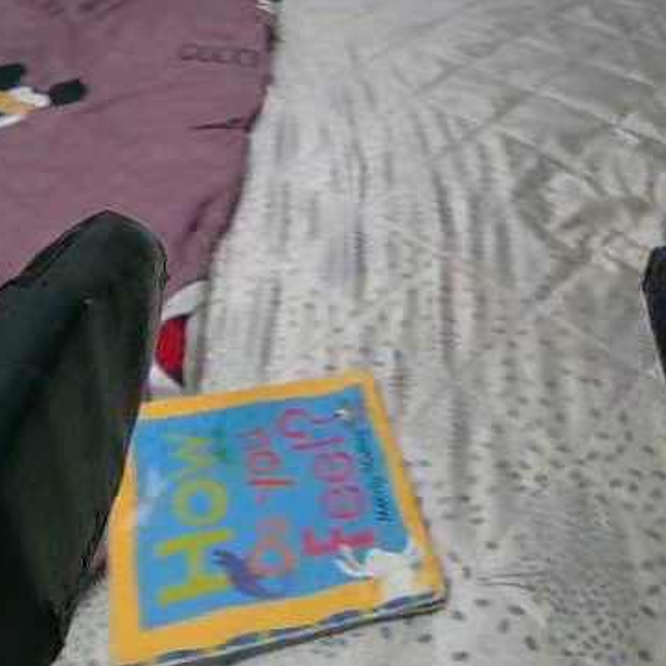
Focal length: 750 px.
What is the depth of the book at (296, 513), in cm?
45.9
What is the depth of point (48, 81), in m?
0.861
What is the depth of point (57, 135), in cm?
77.6
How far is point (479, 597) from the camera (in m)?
0.436
